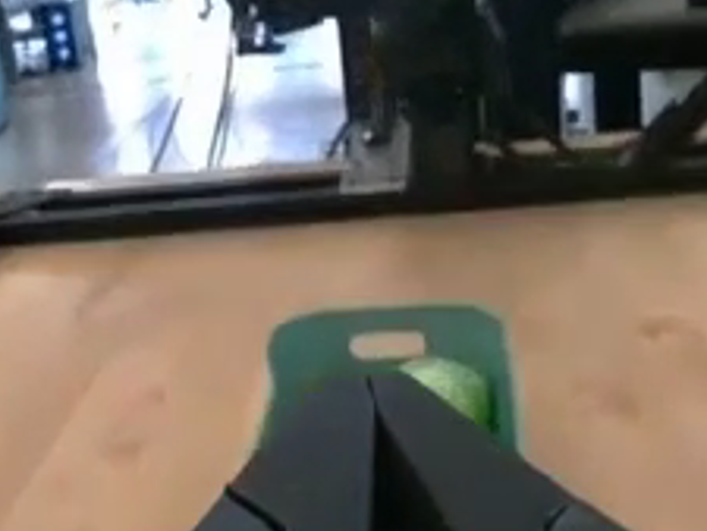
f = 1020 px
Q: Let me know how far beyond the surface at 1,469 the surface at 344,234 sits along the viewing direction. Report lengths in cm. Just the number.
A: 26.6
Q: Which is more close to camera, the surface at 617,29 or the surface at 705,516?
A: surface at 705,516
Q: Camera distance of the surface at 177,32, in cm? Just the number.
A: 495.3
